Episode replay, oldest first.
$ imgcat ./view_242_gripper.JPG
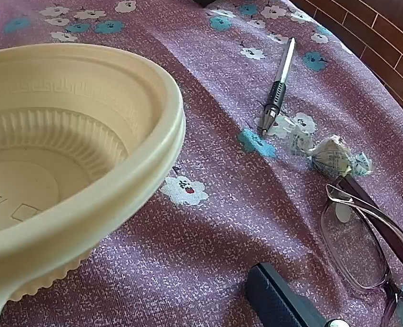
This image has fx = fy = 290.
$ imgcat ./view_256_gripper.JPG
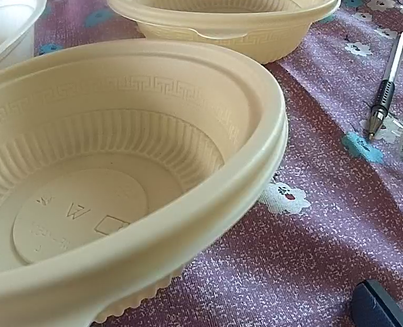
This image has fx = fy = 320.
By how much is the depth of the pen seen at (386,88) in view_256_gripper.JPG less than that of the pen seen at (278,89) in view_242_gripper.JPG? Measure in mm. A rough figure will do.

26 millimeters

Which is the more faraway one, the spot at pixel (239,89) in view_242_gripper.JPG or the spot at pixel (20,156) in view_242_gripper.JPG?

The spot at pixel (239,89) in view_242_gripper.JPG

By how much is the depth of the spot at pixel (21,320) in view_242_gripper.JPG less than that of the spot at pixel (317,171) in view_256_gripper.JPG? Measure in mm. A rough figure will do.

56 millimeters

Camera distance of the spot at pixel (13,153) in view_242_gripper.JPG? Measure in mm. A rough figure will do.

118 millimeters

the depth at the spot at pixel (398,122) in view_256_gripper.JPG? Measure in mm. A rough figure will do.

156 millimeters

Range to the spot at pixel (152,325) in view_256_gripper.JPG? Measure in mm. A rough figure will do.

103 millimeters

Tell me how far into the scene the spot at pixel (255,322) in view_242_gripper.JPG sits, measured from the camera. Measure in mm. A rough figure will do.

106 millimeters

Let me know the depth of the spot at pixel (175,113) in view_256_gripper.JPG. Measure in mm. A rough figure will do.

135 millimeters

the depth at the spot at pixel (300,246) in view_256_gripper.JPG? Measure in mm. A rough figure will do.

118 millimeters

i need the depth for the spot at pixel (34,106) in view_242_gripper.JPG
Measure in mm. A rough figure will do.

122 millimeters

